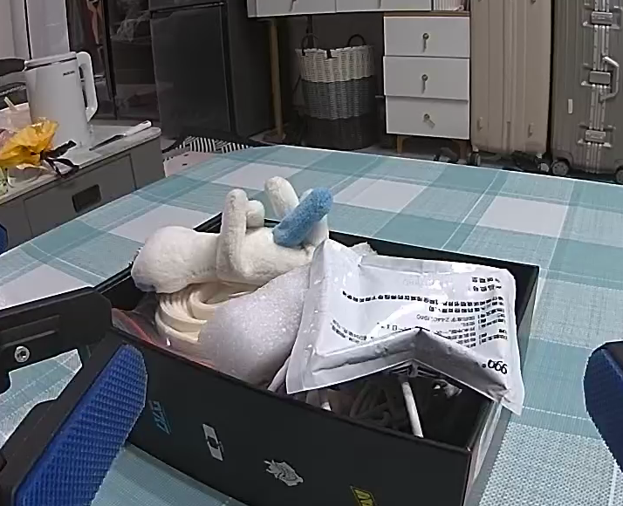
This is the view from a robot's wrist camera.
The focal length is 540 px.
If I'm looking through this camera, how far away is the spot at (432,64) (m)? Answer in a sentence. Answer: In camera coordinates, the spot at (432,64) has a depth of 1.871 metres.
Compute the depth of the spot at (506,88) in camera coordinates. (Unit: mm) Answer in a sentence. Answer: In this image, the depth of the spot at (506,88) is roughly 1760 millimetres.
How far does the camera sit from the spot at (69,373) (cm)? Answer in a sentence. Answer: From where the picture was taken, the spot at (69,373) is about 28.8 centimetres away.
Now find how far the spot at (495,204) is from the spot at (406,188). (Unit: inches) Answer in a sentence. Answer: A string stretched from the spot at (406,188) to the spot at (495,204) would measure 3.7 inches.
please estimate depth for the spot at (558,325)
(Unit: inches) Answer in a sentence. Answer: The distance from the camera to the spot at (558,325) is 11.8 inches.
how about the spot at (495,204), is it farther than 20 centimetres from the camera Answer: yes
